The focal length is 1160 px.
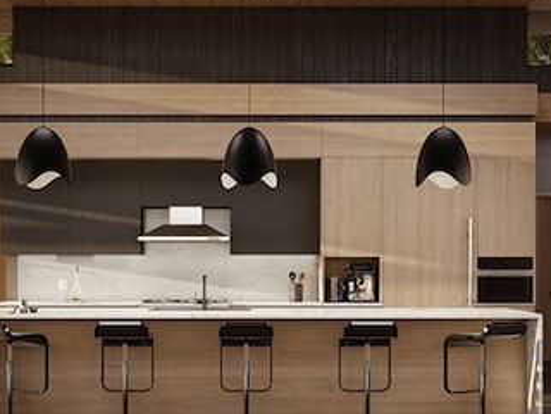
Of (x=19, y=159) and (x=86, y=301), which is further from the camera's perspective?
(x=86, y=301)

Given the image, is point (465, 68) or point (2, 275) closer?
point (465, 68)

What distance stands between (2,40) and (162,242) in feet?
9.33

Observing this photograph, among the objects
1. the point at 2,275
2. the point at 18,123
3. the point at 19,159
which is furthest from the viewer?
the point at 2,275

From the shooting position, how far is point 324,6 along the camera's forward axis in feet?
34.2

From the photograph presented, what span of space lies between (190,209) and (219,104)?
0.99 m

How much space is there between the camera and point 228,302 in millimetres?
10083

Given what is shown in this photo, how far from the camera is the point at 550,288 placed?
13854mm

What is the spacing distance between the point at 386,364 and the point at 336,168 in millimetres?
2344

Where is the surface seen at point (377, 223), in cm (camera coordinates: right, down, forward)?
(91, 14, 1032)

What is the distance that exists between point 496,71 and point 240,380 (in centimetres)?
390

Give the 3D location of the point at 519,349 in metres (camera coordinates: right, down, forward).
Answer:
(1.80, 1.05, 8.64)

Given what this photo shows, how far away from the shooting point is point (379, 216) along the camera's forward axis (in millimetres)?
10330

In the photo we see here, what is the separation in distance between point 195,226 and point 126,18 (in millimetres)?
2029

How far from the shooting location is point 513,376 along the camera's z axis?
8625mm

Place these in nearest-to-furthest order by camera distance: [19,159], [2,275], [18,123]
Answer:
[19,159] < [18,123] < [2,275]

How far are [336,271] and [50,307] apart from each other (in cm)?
256

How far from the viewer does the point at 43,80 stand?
34.0 ft

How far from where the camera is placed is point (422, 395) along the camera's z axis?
8580mm

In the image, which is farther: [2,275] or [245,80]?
[2,275]

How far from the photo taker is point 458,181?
25.7ft

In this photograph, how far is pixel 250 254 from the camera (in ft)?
34.7

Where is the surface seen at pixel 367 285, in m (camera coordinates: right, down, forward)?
(0.82, 0.70, 10.41)
